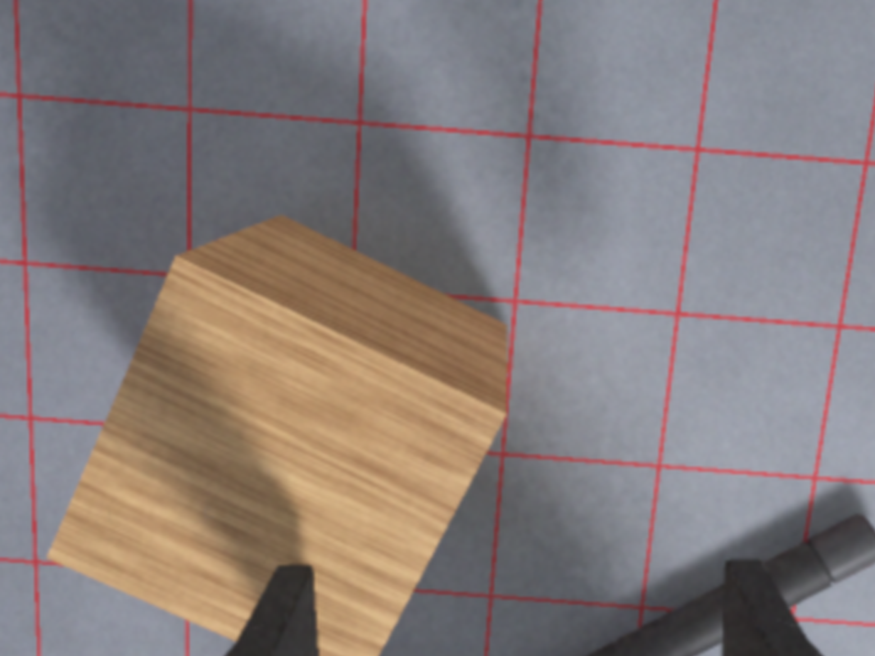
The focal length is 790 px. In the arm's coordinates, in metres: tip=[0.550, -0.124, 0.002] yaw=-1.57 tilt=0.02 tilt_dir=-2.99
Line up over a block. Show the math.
Block: at (288, 438)
Where the gripper would land: (516, 458)
Gap right in the picture ≈ -0.034 m
Gap up in the picture ≈ 0.027 m
Picture right, in the arm's axes = (cos(yaw), sin(yaw)) = (cos(-1.57), sin(-1.57)) = (0.001, -1.000)
Picture up, in the arm's axes = (-sin(yaw), cos(yaw)) = (1.000, 0.001)
Move = gap right · picture right + gap up · picture up = -0.034 · (0.001, -1.000) + 0.027 · (1.000, 0.001) = (0.027, 0.034) m
New position = tip + move = (0.550, -0.124) + (0.027, 0.034) = (0.577, -0.090) m
Distance to move = √(0.027² + 0.034²) = 0.043 m
Already lined up (within 0.02 m)? 0.043 ≥ 0.02, so no
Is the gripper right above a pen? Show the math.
Pen: at (662, 642)
Where the gripper would land: (516, 458)
Gap right in the picture ≈ 0.032 m
Gap up in the picture ≈ -0.039 m
Picture right, in the arm's axes = (cos(yaw), sin(yaw)) = (cos(-1.57), sin(-1.57)) = (0.001, -1.000)
Picture up, in the arm's axes = (-sin(yaw), cos(yaw)) = (1.000, 0.001)
Move = gap right · picture right + gap up · picture up = 0.032 · (0.001, -1.000) + (-0.039) · (1.000, 0.001) = (-0.039, -0.032) m
New position = tip + move = (0.550, -0.124) + (-0.039, -0.032) = (0.511, -0.156) m
Distance to move = √((-0.039)² + (-0.032)²) = 0.050 m
Lined up (within 0.02 m)? 0.050 ≥ 0.02, so no
